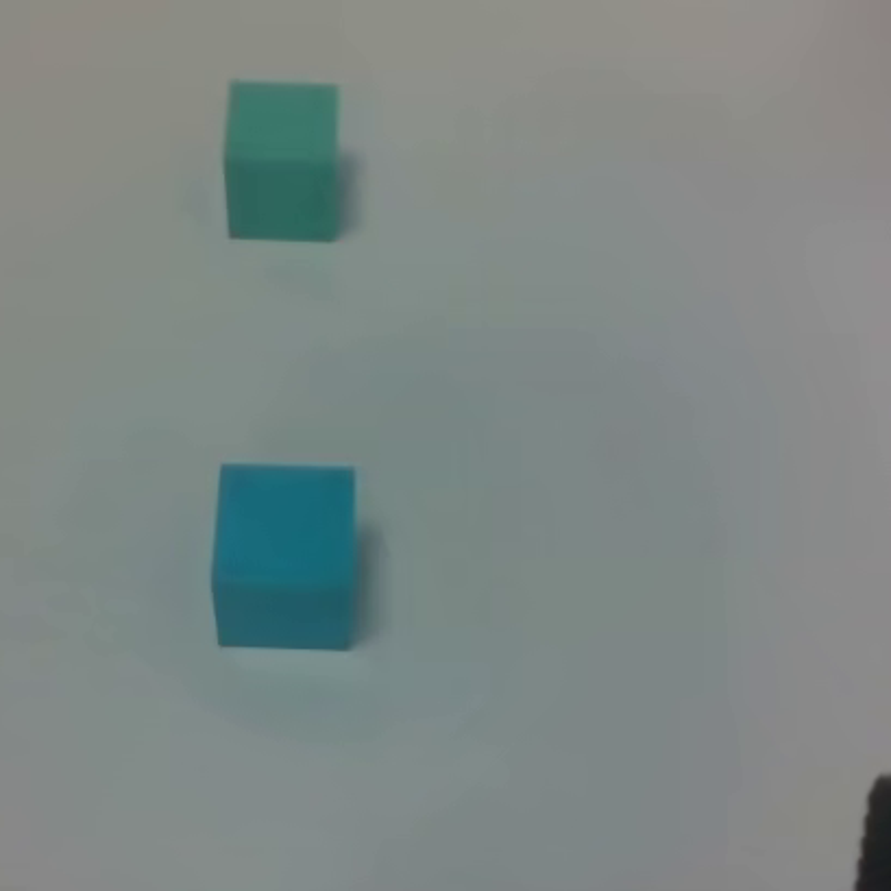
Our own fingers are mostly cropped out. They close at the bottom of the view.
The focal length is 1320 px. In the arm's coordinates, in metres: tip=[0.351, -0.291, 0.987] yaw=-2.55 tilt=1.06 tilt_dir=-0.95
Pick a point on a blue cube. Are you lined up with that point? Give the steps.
Blue cube: pixel (284, 554)
Going straight down, the gripper lands: below the image
Offset right in the image ≈ -0.010 m
Offset up in the image ≈ 0.174 m
Image right, in the arm's axes = (cos(yaw), sin(yaw)) = (cos(-2.55), sin(-2.55)) = (-0.830, -0.558)
Image up, in the arm's axes = (-sin(yaw), cos(yaw)) = (0.558, -0.830)
Move = offset right × image right + offset up × image up = -0.010 × (-0.830, -0.558) + 0.174 × (0.558, -0.830) = (0.105, -0.139) m
Goal = tip + move = (0.351, -0.291) + (0.105, -0.139) = (0.456, -0.430) m
Length of the move = √(0.105² + (-0.139)²) = 0.174 m
Lined up (within 0.02 m)? 0.174 ≥ 0.02, so no
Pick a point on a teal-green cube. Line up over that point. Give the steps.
Teal-green cube: pixel (279, 155)
Going straight down, the gripper lands: below the image
Offset right in the image ≈ -0.011 m
Offset up in the image ≈ 0.346 m
Image right, in the arm's axes = (cos(yaw), sin(yaw)) = (cos(-2.55), sin(-2.55)) = (-0.830, -0.558)
Image up, in the arm's axes = (-sin(yaw), cos(yaw)) = (0.558, -0.830)
Move = offset right × image right + offset up × image up = -0.011 × (-0.830, -0.558) + 0.346 × (0.558, -0.830) = (0.202, -0.281) m
Goal = tip + move = (0.351, -0.291) + (0.202, -0.281) = (0.553, -0.572) m
Length of the move = √(0.202² + (-0.281)²) = 0.346 m
Already lined up (within 0.02 m)? 0.346 ≥ 0.02, so no
